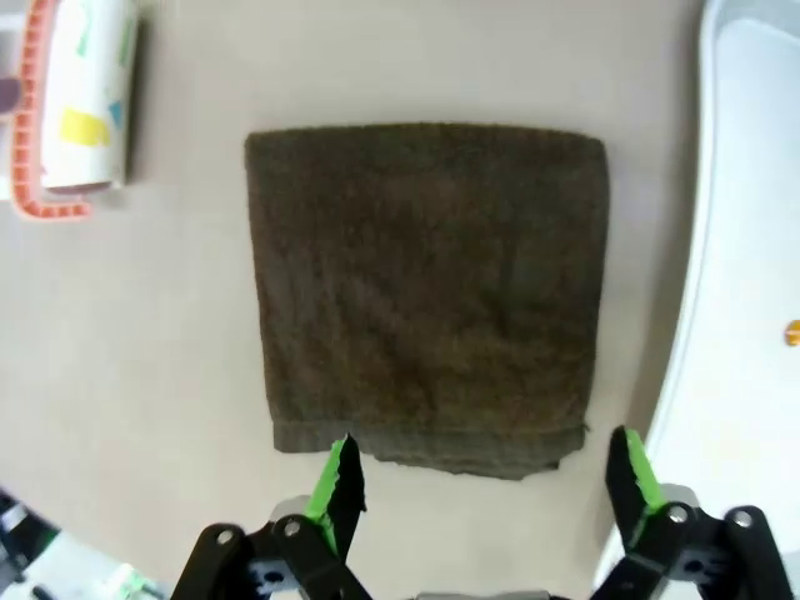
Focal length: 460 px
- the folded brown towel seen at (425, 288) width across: 16.2 cm
